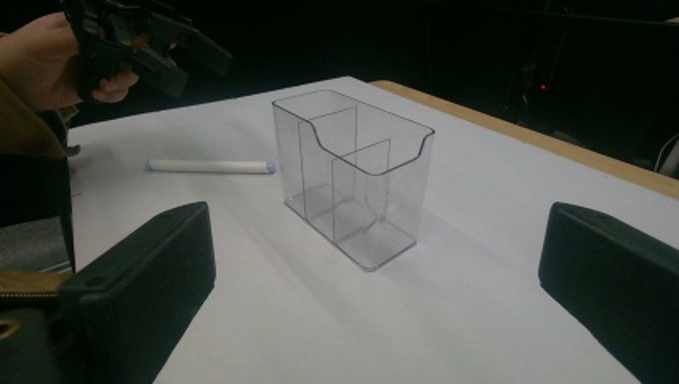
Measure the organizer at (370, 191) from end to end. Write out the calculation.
Physical size ≈ 12.1 cm
Edge pixels: (333, 243), (356, 101)
Apparent size = √((356 - 333)² + (243 - 101)²) = 144 px
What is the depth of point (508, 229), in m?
0.312
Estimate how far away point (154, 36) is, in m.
0.333
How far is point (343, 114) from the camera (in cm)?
29.0
